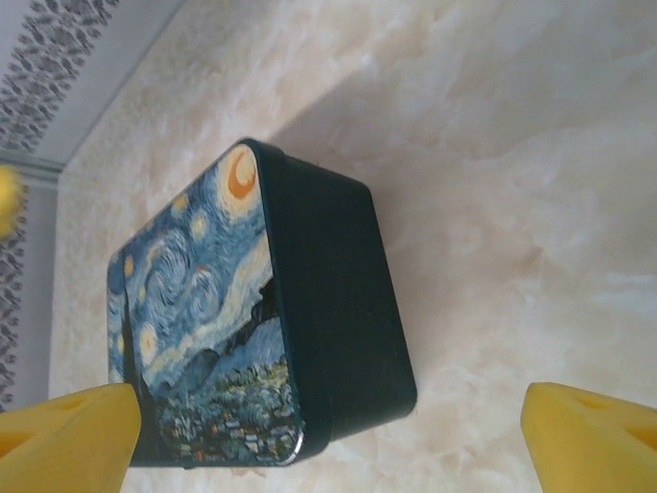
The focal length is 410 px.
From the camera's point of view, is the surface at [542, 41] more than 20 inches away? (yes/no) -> no
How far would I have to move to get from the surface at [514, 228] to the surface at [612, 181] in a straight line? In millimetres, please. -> That's roughly 37 millimetres.
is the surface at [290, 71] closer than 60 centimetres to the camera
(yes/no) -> yes
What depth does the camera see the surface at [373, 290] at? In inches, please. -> Maybe 7.4 inches.
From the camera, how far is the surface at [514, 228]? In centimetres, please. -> Roughly 16.4 centimetres.
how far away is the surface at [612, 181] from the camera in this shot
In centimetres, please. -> It's 14.2 centimetres away.
